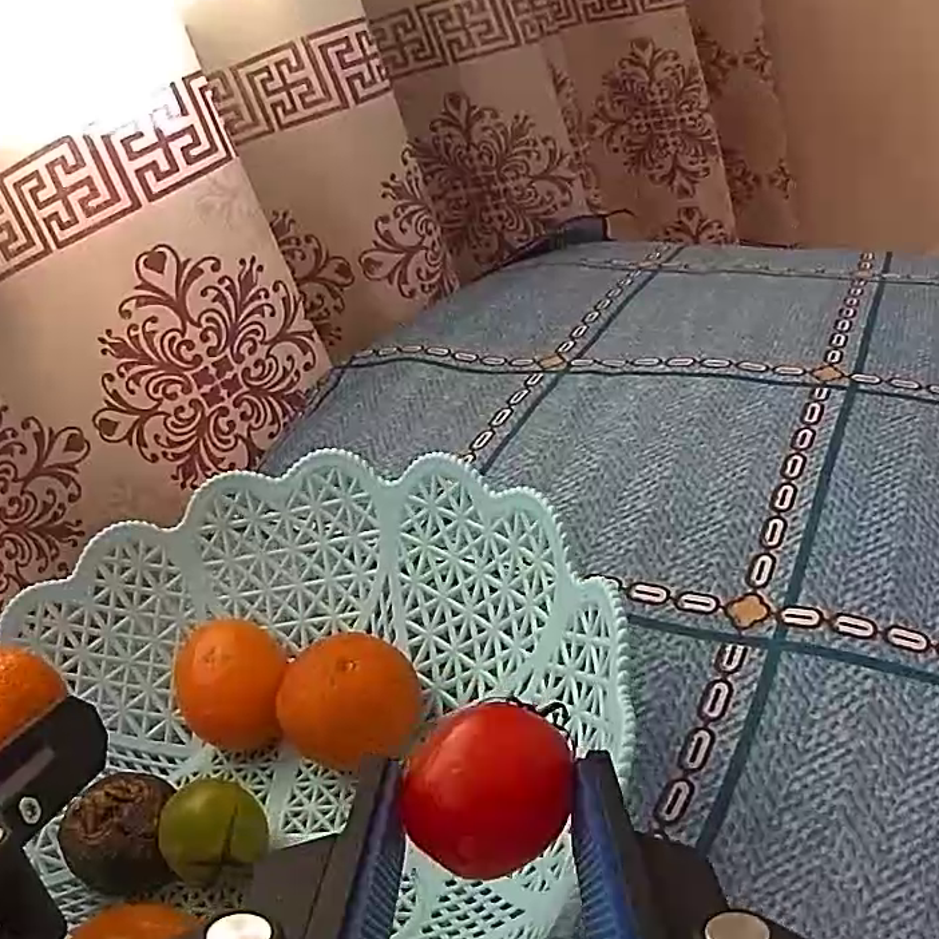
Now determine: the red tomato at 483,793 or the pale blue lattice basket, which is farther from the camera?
the pale blue lattice basket
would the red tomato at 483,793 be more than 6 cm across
no
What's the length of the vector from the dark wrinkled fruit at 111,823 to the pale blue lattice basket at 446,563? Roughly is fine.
approx. 12 cm
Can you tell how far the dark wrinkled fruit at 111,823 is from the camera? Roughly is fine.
approx. 20 cm
